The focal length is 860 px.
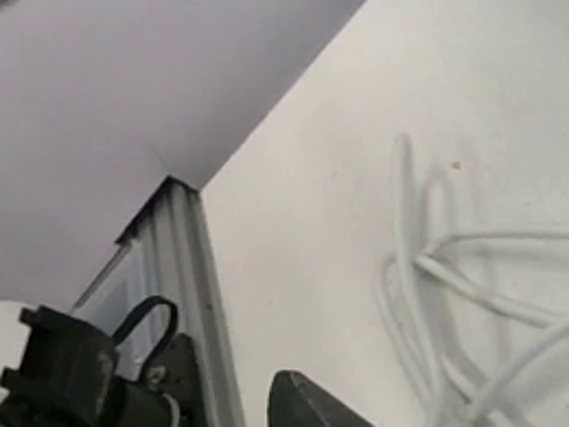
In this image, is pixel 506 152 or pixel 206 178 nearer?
pixel 506 152

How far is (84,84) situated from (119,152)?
0.264 feet

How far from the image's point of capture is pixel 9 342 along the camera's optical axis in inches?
20.97

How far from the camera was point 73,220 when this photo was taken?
0.88 meters

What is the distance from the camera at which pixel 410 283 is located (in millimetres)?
504

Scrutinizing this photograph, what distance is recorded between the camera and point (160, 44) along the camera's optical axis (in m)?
0.80

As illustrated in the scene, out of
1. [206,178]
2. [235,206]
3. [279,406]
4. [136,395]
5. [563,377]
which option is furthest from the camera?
[206,178]

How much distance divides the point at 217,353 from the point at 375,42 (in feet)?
0.89

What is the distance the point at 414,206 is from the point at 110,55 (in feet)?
1.19

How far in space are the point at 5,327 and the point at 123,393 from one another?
0.10 m

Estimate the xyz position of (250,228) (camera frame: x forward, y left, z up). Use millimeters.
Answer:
(711, 29, -13)

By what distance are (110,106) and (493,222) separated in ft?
1.45

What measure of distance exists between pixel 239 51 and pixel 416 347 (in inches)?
16.24

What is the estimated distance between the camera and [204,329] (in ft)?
2.19

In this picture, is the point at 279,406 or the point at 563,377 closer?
the point at 279,406

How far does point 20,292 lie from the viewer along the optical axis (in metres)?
0.92

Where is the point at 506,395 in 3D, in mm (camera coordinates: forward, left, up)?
(428, -104, -87)

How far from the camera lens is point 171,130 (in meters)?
0.85

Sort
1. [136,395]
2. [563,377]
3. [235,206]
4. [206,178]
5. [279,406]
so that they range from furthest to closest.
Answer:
[206,178]
[235,206]
[136,395]
[563,377]
[279,406]

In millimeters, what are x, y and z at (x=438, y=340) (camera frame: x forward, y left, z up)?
(481, -81, -69)

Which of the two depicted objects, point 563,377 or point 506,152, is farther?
point 506,152

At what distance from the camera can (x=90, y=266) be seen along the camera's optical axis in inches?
36.06

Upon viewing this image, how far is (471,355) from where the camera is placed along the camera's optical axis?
457 millimetres
